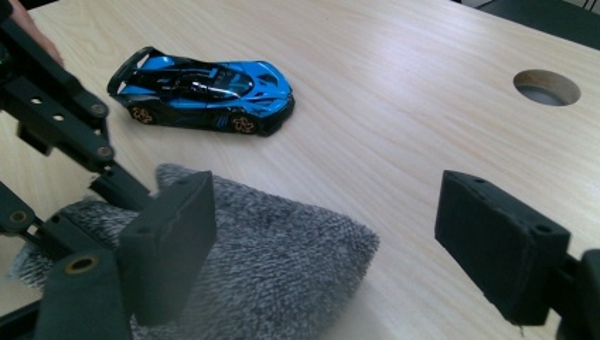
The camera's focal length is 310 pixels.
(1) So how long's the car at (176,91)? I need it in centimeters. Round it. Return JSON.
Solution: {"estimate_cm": 15}
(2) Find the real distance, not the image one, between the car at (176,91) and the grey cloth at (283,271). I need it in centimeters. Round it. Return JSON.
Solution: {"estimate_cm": 17}
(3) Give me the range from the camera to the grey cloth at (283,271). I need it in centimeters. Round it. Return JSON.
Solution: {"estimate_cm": 15}
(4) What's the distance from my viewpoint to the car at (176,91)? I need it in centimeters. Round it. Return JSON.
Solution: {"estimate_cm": 25}
